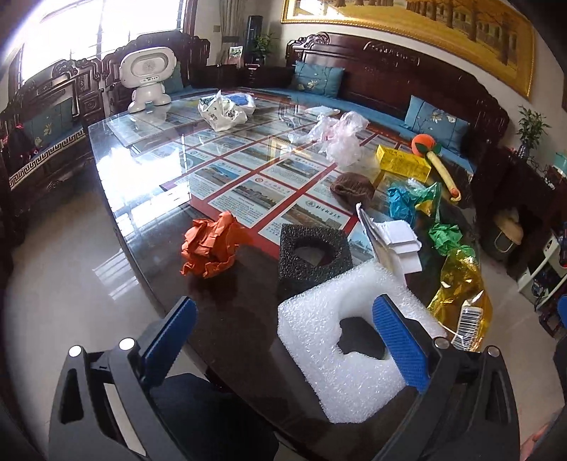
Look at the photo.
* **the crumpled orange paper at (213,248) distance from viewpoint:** 16 cm
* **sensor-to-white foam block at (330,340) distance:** 10 cm
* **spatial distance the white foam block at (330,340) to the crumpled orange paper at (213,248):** 11 cm
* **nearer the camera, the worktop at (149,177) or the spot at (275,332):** the spot at (275,332)
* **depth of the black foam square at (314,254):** 21 cm
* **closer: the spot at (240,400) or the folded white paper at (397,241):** the spot at (240,400)
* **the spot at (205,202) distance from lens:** 26 cm
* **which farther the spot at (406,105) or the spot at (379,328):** the spot at (406,105)
